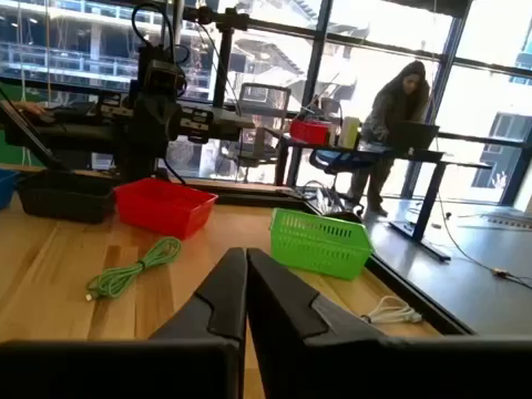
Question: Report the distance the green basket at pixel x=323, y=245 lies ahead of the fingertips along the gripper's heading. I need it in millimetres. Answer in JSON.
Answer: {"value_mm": 369}

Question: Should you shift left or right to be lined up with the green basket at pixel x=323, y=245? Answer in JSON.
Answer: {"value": "right"}

